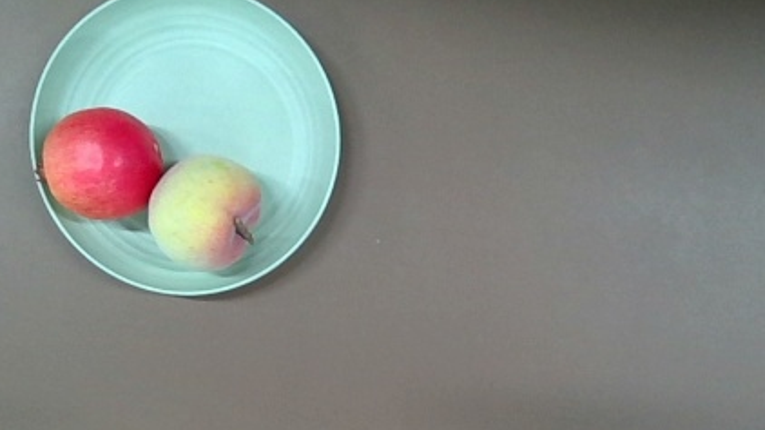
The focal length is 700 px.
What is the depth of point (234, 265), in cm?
52.9
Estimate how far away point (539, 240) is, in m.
0.546
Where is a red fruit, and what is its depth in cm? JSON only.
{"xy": [102, 164], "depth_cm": 46.7}
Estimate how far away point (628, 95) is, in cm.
54.0
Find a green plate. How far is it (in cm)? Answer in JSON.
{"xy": [222, 57], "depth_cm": 52.8}
